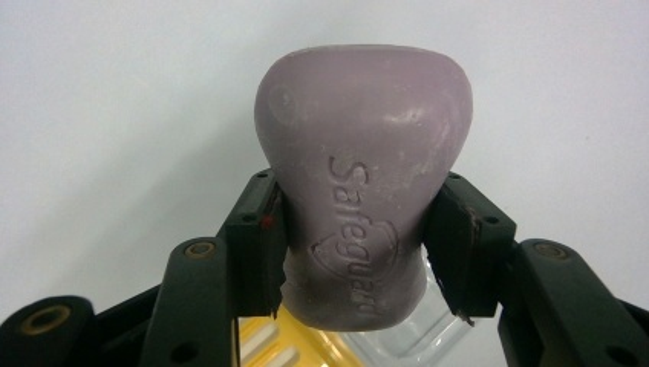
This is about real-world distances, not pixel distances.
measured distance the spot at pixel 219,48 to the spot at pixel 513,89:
0.180 metres
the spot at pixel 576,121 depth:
0.197 metres
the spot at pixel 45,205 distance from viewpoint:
0.202 metres
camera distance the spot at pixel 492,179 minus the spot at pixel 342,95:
0.127 metres
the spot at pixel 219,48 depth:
0.203 metres
